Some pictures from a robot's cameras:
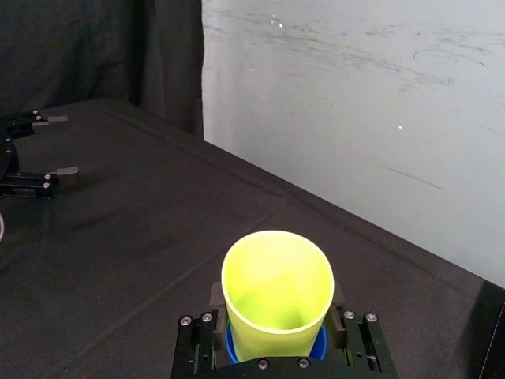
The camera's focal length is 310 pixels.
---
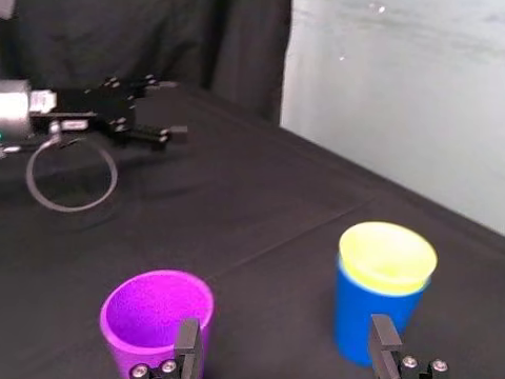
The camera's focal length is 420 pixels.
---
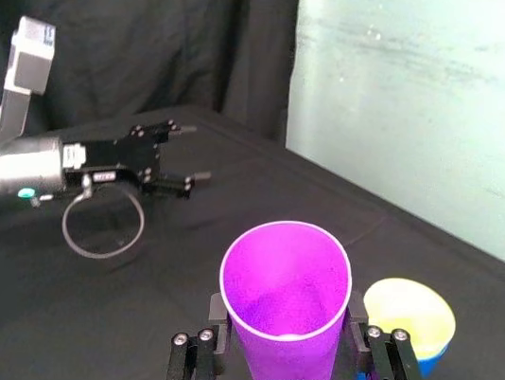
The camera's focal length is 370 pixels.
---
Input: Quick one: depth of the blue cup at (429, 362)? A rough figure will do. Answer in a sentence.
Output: The depth is 25 cm.
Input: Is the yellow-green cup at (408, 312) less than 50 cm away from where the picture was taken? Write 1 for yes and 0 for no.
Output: 1
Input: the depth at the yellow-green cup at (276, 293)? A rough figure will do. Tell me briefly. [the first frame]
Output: About 19 cm from the camera.
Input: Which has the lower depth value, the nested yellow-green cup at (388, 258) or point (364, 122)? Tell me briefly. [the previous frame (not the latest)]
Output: The nested yellow-green cup at (388, 258), it seems.
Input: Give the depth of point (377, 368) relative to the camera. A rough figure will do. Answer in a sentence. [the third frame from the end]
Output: Its depth is about 13 cm.
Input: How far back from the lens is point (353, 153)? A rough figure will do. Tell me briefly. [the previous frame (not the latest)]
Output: Estimated at 95 cm.
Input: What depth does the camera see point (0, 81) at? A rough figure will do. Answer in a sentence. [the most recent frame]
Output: The depth is 69 cm.
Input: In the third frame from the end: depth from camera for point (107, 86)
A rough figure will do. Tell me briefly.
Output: Looks like 74 cm.
